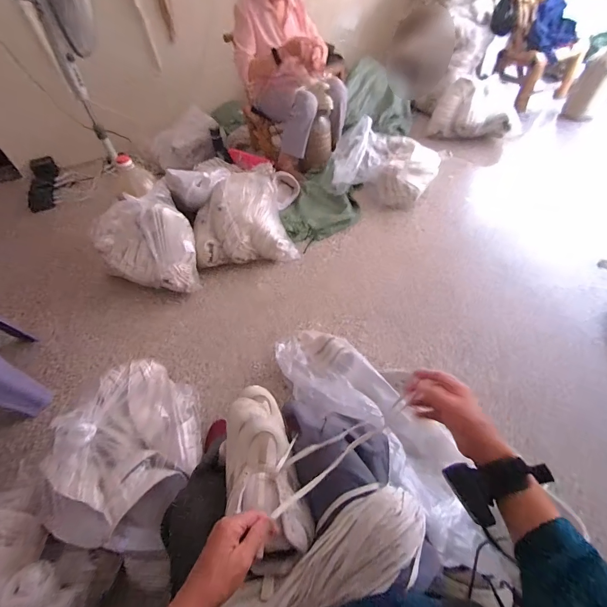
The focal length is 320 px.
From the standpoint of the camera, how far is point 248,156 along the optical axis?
191.4cm

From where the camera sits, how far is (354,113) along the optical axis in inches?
80.73

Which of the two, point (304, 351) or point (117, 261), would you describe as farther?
point (117, 261)

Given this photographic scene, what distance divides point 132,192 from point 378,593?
1609 mm

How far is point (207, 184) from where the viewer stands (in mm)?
1486

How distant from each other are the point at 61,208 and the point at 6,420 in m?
1.25

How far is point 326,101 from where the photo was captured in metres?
1.56

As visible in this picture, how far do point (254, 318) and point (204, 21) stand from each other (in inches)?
73.70

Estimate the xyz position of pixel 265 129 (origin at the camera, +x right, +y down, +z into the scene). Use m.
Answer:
(-0.218, -0.997, 1.843)

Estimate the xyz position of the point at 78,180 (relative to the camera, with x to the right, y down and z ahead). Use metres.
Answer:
(-1.419, -0.774, 2.025)

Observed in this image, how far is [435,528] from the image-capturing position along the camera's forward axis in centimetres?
55.1

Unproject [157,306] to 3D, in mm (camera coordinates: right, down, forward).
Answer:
(-622, 12, 1374)

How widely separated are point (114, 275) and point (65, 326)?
0.950 ft

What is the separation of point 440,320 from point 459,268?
296 millimetres

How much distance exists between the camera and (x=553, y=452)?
2.911ft

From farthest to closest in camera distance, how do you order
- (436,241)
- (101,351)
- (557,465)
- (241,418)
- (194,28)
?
(194,28)
(436,241)
(101,351)
(557,465)
(241,418)

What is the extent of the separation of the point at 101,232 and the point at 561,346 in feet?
5.67

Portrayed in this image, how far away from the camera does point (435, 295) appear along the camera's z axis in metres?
1.28

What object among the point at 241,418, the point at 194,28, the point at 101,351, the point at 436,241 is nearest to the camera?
the point at 241,418

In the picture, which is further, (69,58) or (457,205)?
(457,205)

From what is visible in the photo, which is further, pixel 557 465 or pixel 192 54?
pixel 192 54

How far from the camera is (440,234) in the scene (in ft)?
4.87

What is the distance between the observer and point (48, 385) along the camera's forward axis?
116.5 centimetres
